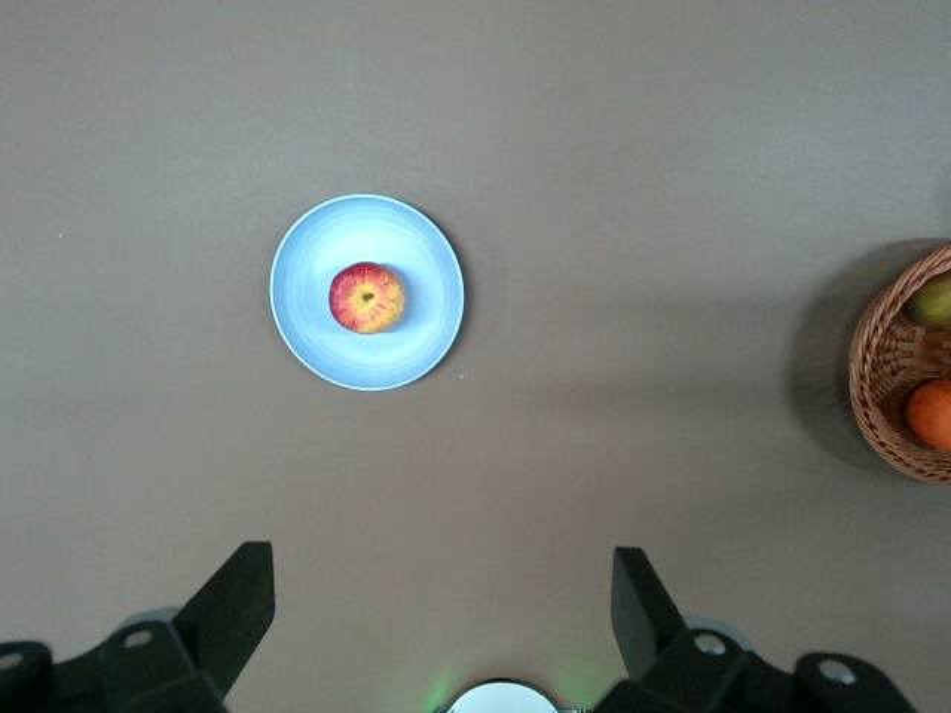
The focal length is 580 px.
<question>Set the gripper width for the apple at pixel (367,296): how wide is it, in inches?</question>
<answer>2.8 inches</answer>
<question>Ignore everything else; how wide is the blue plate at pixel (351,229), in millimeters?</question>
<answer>197 millimeters</answer>
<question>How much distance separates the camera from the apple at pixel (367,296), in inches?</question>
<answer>21.3 inches</answer>
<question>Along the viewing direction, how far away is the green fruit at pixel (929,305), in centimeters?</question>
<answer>53.0 centimeters</answer>
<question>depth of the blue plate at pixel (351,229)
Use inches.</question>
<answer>23.1 inches</answer>
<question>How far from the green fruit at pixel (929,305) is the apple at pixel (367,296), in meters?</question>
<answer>0.523 meters</answer>
